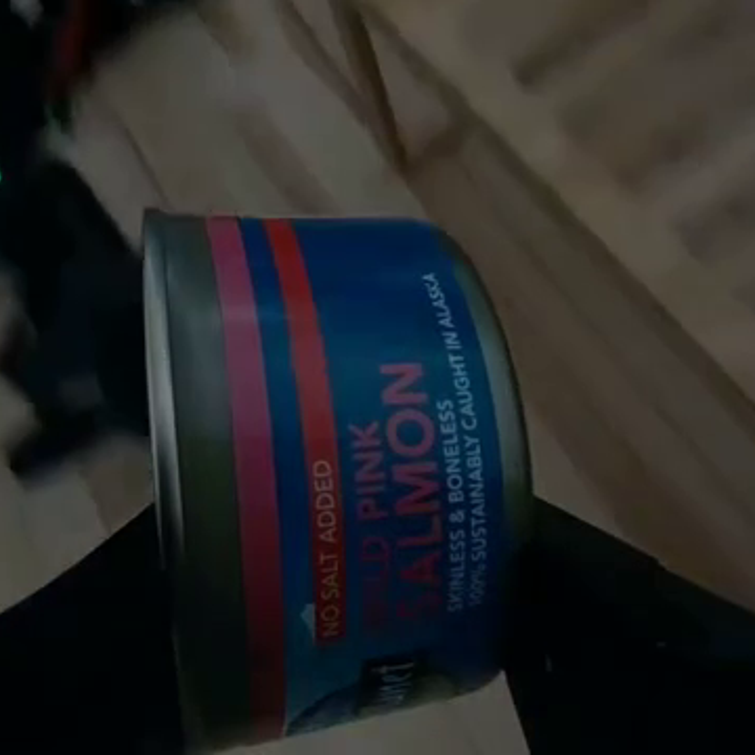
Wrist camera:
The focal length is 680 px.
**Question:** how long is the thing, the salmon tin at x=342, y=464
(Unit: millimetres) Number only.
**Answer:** 65

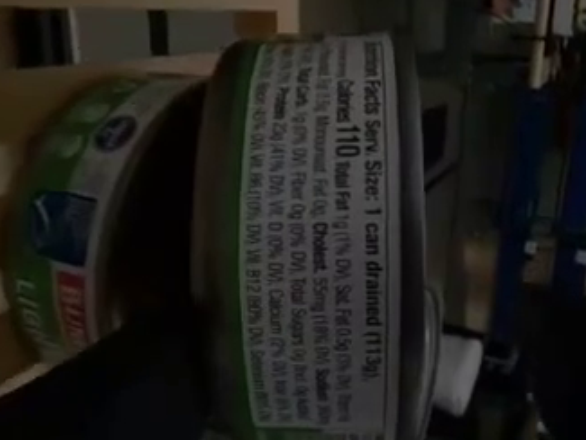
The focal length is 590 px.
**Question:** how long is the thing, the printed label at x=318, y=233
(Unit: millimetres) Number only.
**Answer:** 68

